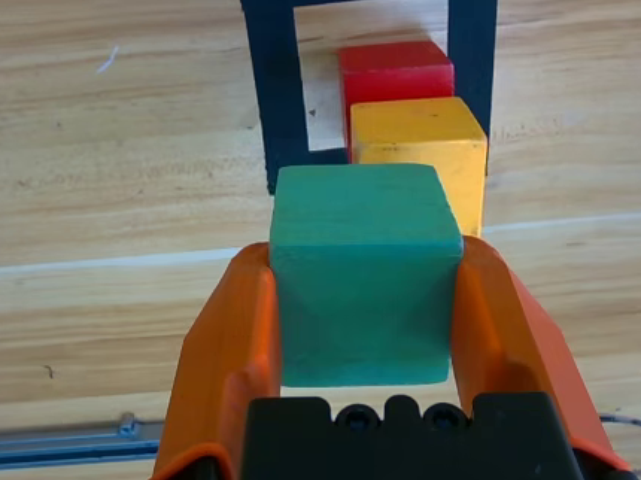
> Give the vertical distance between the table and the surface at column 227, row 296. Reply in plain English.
It's 15.6 centimeters up.
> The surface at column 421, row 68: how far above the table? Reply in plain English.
It's 4.0 centimeters up.
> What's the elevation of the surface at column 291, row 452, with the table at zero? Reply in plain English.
Its height is 19.9 centimeters.
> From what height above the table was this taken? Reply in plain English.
It's 24.8 centimeters up.
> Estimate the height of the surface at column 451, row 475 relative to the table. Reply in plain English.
It's 20.3 centimeters up.
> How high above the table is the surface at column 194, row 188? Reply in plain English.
Its height is 0.0 centimeters.
